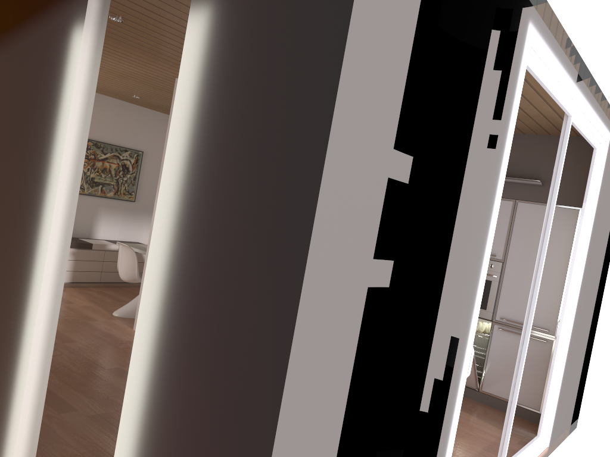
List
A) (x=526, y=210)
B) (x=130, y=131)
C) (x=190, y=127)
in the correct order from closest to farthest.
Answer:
(x=190, y=127) → (x=526, y=210) → (x=130, y=131)

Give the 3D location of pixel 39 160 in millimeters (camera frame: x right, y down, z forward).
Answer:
(-1226, -312, 2435)

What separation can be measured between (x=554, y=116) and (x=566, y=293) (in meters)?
1.46

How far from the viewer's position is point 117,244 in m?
6.64

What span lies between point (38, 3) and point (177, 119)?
1.34 meters

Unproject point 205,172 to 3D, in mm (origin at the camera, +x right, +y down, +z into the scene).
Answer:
(-322, -181, 1714)

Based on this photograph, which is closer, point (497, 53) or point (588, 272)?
point (497, 53)

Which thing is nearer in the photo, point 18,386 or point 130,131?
point 18,386

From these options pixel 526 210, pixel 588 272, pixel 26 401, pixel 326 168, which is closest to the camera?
pixel 326 168

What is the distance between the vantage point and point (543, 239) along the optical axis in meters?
3.46

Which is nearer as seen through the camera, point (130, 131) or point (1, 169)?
point (1, 169)

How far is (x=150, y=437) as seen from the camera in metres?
1.78

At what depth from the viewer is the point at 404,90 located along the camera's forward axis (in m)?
1.68

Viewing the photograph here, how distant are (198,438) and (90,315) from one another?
4729mm

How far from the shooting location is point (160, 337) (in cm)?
179

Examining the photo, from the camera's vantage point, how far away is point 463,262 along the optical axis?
230 centimetres

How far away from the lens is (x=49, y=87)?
95.8 inches

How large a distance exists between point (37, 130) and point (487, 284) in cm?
431

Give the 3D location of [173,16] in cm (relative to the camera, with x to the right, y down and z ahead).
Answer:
(-88, -142, 353)

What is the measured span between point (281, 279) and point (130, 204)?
729 cm

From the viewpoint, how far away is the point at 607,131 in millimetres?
4187

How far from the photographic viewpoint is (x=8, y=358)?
8.08ft

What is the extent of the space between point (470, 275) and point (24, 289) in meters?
2.03
